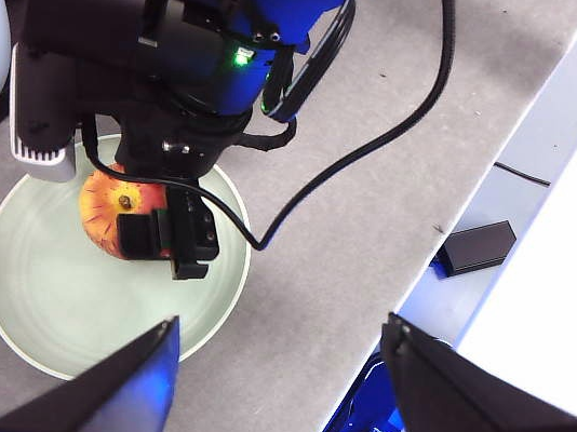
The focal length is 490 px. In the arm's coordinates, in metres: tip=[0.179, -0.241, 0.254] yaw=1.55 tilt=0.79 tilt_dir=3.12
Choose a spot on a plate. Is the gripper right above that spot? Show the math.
Plate: pixel (48, 316)
Going straight down, the gripper lands at: (283, 412)
Gap right in the image ≈ -0.182 m
Gap up in the image ≈ 0.070 m
Image right, in the arm's axes = (cos(yaw), sin(yaw)) = (cos(1.55), sin(1.55)) = (0.021, 1.000)
Image up, in the arm's axes = (-sin(yaw), cos(yaw)) = (-1.000, 0.021)
Move = gap right × image right + gap up × image up = -0.182 × (0.021, 1.000) + 0.070 × (-1.000, 0.021) = (-0.074, -0.181) m
Goal = tip + move = (0.179, -0.241) + (-0.074, -0.181) = (0.105, -0.422) m
Distance to move = √((-0.074)² + (-0.181)²) = 0.196 m
Lined up (within 0.02 m)? 0.196 ≥ 0.02, so no
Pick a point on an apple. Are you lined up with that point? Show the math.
Apple: pixel (113, 201)
Going straight down, the gripper lands at: (283, 412)
Gap right in the image ≈ -0.117 m
Gap up in the image ≈ 0.132 m
Image right, in the arm's axes = (cos(yaw), sin(yaw)) = (cos(1.55), sin(1.55)) = (0.021, 1.000)
Image up, in the arm's axes = (-sin(yaw), cos(yaw)) = (-1.000, 0.021)
Move = gap right × image right + gap up × image up = -0.117 × (0.021, 1.000) + 0.132 × (-1.000, 0.021) = (-0.134, -0.114) m
Goal = tip + move = (0.179, -0.241) + (-0.134, -0.114) = (0.045, -0.355) m
Distance to move = √((-0.134)² + (-0.114)²) = 0.176 m
Lined up (within 0.02 m)? 0.176 ≥ 0.02, so no
